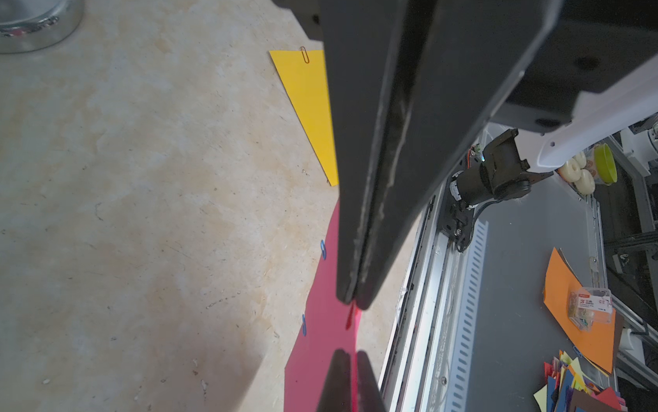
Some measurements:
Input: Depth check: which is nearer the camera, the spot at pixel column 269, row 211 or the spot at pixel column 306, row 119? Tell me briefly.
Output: The spot at pixel column 269, row 211, I think.
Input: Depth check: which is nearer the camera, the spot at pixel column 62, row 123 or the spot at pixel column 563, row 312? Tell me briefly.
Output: The spot at pixel column 62, row 123, I think.
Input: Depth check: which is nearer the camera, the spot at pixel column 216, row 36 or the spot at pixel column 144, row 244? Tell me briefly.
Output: The spot at pixel column 144, row 244, I think.
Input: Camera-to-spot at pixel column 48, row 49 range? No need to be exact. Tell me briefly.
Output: About 281 mm.
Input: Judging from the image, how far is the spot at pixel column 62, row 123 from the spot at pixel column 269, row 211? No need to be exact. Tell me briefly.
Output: Roughly 209 mm.
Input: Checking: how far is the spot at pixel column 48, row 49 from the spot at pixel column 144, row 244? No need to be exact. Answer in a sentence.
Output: I get 208 mm.
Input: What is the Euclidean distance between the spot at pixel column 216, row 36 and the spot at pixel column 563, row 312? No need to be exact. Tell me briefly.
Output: approx 785 mm
